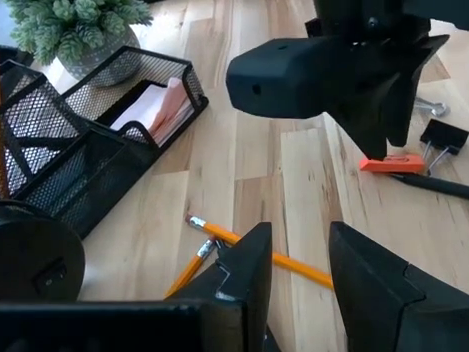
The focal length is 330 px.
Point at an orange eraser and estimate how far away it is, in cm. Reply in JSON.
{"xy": [398, 163], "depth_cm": 25.6}
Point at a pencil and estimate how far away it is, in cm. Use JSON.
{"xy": [293, 265], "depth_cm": 23.1}
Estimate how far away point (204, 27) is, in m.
0.456
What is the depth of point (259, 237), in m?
0.091
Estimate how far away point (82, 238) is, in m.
0.275
